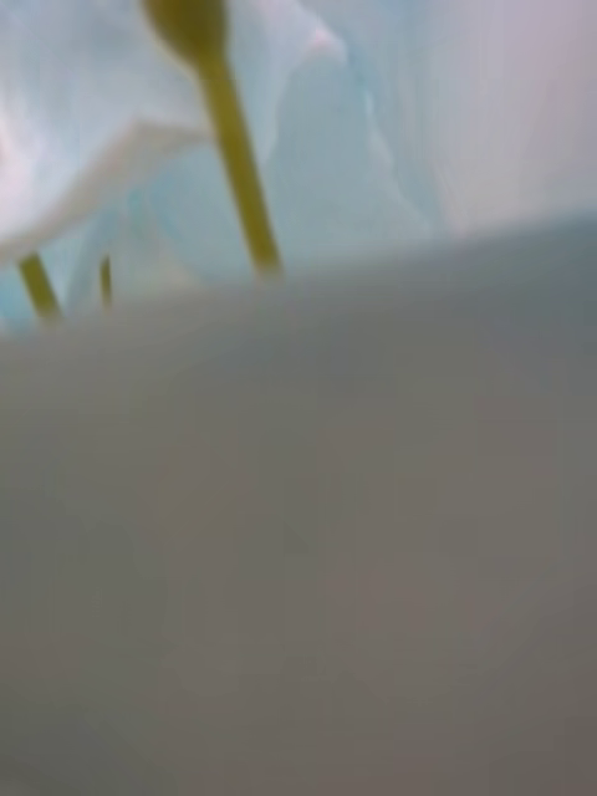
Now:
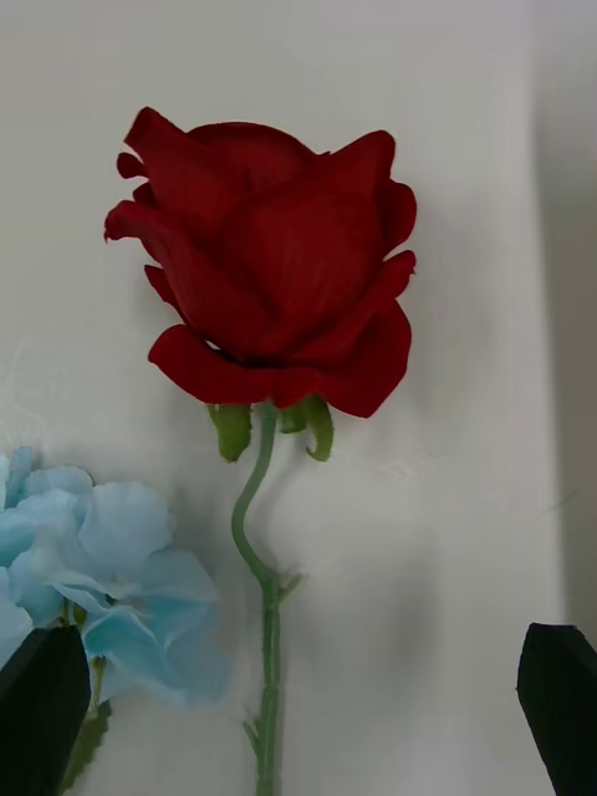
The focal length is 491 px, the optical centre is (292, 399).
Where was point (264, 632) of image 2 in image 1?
out of view
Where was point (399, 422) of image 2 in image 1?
out of view
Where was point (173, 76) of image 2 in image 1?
out of view
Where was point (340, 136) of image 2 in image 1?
out of view
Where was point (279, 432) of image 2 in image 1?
out of view
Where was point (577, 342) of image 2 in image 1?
out of view
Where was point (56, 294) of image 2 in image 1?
out of view
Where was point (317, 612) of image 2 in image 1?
out of view
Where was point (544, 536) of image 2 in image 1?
out of view
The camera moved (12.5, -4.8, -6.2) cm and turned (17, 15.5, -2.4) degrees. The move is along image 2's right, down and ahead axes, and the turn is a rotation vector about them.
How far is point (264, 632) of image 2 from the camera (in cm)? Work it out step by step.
Same point in image 1: out of view, so can't triangulate
Estimated depth ~ 17.3 cm
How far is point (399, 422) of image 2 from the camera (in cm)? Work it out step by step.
Same point in image 1: out of view, so can't triangulate
Estimated depth ~ 16.2 cm
